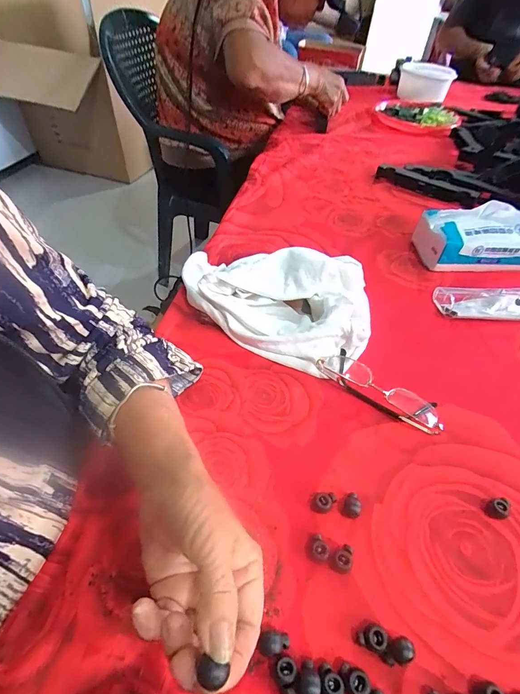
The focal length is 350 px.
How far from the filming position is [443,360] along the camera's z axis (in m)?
0.378

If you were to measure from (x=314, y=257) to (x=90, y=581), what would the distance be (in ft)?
1.208

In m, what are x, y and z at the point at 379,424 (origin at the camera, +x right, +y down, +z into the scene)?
(0.116, 0.076, 0.327)

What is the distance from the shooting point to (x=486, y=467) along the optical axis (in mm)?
295

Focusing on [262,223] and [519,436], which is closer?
[519,436]

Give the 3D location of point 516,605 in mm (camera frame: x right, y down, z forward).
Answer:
(179, 182, 225)

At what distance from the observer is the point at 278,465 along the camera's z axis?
29.7 cm

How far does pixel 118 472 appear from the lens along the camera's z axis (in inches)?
11.34

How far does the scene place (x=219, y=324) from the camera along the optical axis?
1.303ft

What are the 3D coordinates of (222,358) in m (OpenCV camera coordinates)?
(-0.041, 0.015, 0.380)

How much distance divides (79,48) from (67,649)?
84.42 inches

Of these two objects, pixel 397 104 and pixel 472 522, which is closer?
pixel 472 522

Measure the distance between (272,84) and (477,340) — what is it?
2.019ft

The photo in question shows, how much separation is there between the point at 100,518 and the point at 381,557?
21.8cm

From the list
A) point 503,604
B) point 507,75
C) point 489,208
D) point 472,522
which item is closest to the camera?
point 503,604

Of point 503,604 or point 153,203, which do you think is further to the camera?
point 153,203

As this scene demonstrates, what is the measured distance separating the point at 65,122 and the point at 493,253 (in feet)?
6.227

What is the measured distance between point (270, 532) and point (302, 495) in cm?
4.0

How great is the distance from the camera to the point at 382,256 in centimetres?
53.3

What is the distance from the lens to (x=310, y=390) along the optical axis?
35.5cm

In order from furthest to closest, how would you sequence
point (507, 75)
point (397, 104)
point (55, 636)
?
point (507, 75) > point (397, 104) > point (55, 636)

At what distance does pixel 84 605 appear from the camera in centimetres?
21.7

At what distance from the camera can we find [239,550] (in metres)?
0.210
